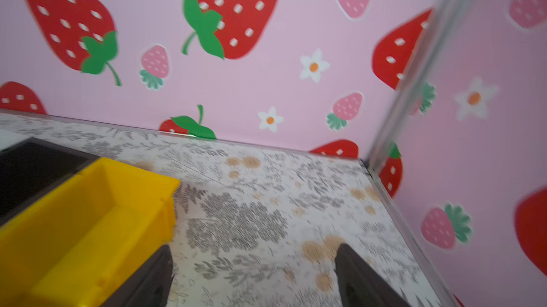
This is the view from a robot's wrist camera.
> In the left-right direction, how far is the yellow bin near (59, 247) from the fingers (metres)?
0.230 meters to the left
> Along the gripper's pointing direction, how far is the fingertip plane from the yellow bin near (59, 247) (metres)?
0.099 meters
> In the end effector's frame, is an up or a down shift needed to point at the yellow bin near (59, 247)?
down
